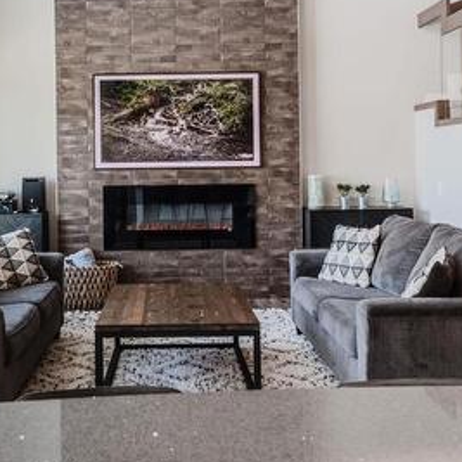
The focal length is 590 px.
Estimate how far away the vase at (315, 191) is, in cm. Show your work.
Edge pixels: (315, 174), (315, 208)
Actual size ≈ 33.3 cm
Size in pixels = 208 − 174 = 34 px
Depth = focal length × actual size ÷ size in pixels = 590 × 33.3 ÷ 34 = 577.9 cm
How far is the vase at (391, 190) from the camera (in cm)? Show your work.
Edge pixels: (390, 178), (390, 207)
Actual size ≈ 28.5 cm
Size in pixels = 207 − 178 = 29 px
Depth = focal length × actual size ÷ size in pixels = 590 × 28.5 ÷ 29 = 579.8 cm
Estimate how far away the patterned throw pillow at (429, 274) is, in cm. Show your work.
Edge pixels: (446, 249), (402, 298)
Actual size ≈ 33.7 cm
Size in pixels = √((446 − 402)² + (298 − 249)²) = 66 px
Depth = focal length × actual size ÷ size in pixels = 590 × 33.7 ÷ 66 = 301.3 cm
